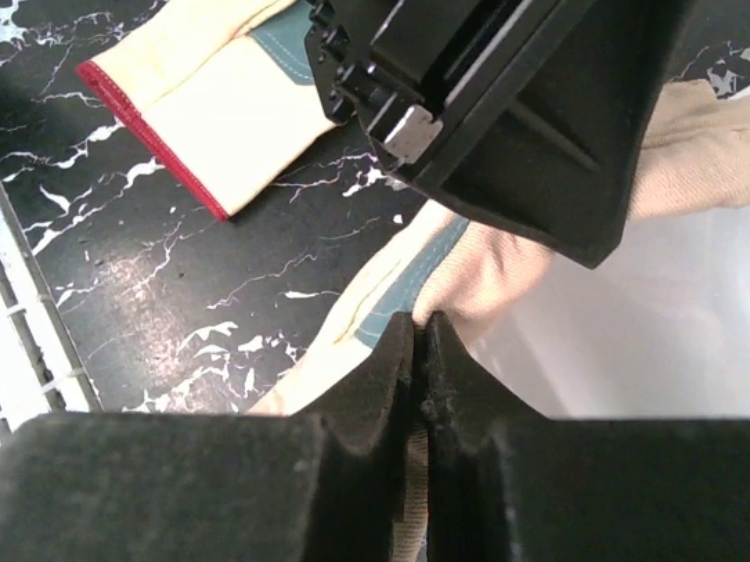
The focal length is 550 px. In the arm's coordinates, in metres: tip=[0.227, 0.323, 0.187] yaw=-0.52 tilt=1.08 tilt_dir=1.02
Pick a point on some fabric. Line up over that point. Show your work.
Fabric: at (208, 83)
Going straight down, the gripper lands at: (410, 349)
Error right in the image ~ -0.121 m
Error up in the image ~ 0.152 m
Image right, in the arm's axes = (cos(yaw), sin(yaw)) = (cos(-0.52), sin(-0.52)) = (0.868, -0.497)
Image up, in the arm's axes = (-sin(yaw), cos(yaw)) = (0.497, 0.868)
Move = error right * image right + error up * image up = -0.121 * (0.868, -0.497) + 0.152 * (0.497, 0.868) = (-0.029, 0.192) m
New position = tip + move = (0.227, 0.323) + (-0.029, 0.192) = (0.198, 0.515) m
Length of the move = sqrt((-0.029)**2 + 0.192**2) = 0.194 m
Lined up already (within 0.02 m)? 0.194 >= 0.02, so no
